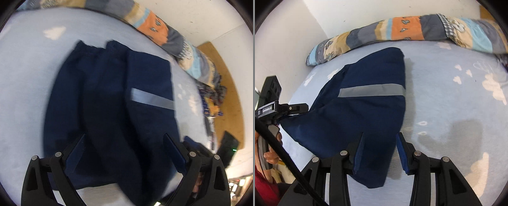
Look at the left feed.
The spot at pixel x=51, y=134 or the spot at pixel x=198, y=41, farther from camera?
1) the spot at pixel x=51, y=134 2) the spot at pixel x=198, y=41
2) the spot at pixel x=198, y=41
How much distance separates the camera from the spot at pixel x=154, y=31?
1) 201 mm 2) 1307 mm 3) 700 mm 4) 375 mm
4) 375 mm
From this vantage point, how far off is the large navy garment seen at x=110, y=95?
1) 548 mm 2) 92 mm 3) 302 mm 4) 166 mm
4) 166 mm
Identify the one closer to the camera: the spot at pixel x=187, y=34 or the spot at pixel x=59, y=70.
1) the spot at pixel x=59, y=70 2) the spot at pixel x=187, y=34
1) the spot at pixel x=59, y=70
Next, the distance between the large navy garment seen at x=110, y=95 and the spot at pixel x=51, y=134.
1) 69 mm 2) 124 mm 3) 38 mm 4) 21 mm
2) 124 mm
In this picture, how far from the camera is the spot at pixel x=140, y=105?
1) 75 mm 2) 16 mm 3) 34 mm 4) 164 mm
4) 164 mm
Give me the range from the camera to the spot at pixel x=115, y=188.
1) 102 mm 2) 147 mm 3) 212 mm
2) 147 mm
